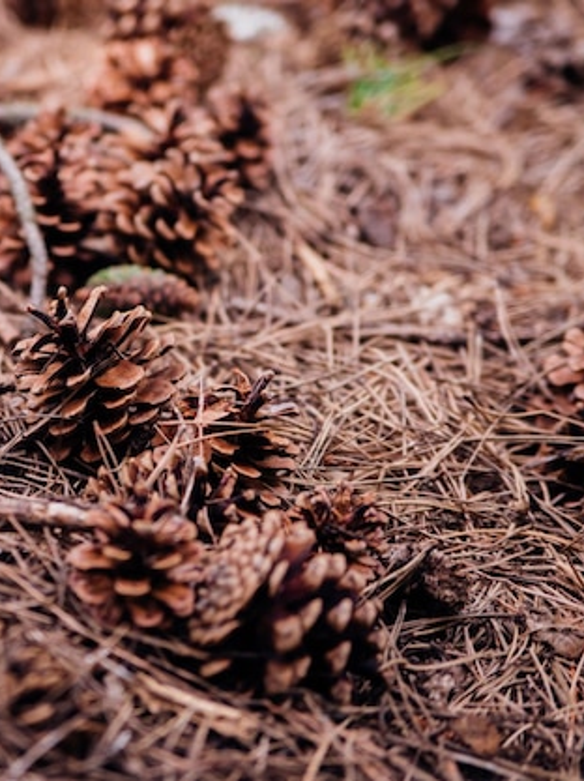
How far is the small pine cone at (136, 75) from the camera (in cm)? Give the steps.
Edges: (88, 88), (200, 78)
Physical size ~ 5.0 cm
Size in pixels = sqrt((200 - 88)**2 + (88 - 78)**2) = 112 px
Focal length ~ 1670 px
Distance from the camera = focal length * physical size / size in pixels = 1670 * 5.0 / 112 = 74.6 cm
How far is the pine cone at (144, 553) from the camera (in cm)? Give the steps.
Edges: (66, 558), (205, 558)
Physical size ~ 4.5 cm
Size in pixels = 205 - 66 = 139 px
Distance from the camera = focal length * physical size / size in pixels = 1670 * 4.5 / 139 = 54.1 cm
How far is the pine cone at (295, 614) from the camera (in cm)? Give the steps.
Edges: (188, 618), (377, 618)
Physical size ~ 6.1 cm
Size in pixels = 377 - 188 = 189 px
Distance from the camera = focal length * physical size / size in pixels = 1670 * 6.1 / 189 = 53.9 cm
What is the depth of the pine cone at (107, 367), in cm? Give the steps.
Edges: (93, 289), (93, 469)
Physical size ~ 6.3 cm
Size in pixels = 469 - 289 = 180 px
Distance from the camera = focal length * physical size / size in pixels = 1670 * 6.3 / 180 = 58.5 cm
